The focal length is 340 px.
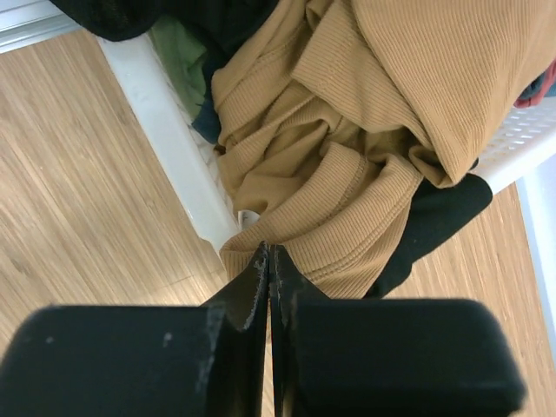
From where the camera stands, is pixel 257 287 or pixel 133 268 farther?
pixel 133 268

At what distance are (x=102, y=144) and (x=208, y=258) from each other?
0.360ft

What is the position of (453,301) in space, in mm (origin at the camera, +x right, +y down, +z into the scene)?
(18, 10, 36)

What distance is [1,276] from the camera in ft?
0.704

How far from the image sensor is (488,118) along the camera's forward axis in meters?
0.157

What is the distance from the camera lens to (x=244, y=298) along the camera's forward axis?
0.086 metres

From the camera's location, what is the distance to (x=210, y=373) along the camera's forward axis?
3.2 centimetres

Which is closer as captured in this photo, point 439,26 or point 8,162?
point 439,26

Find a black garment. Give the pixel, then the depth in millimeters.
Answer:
(443, 217), 202 millimeters

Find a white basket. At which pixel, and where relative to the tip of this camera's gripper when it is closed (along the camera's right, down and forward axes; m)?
[165,122], offset (-0.044, -0.055, -0.007)

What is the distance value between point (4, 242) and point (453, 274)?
403mm

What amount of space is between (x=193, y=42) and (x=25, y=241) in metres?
0.169

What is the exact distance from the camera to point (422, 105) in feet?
0.478

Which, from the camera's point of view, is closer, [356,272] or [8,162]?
[356,272]

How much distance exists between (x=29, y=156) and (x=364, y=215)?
0.208m

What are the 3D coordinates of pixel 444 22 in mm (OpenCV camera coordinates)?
(67, -77, 137)

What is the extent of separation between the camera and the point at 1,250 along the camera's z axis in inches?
8.38

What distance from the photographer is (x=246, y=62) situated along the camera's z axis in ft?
0.490

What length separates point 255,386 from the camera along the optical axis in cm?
6.3
